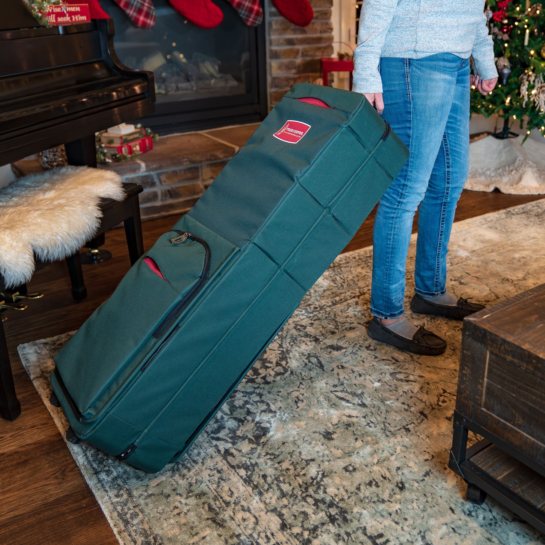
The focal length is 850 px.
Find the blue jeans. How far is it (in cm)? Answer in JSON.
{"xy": [421, 177], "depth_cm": 260.7}
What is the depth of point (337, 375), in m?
2.65
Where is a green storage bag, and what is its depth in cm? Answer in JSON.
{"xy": [225, 276], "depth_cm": 218.9}
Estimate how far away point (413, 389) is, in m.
2.58
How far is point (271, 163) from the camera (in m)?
2.29
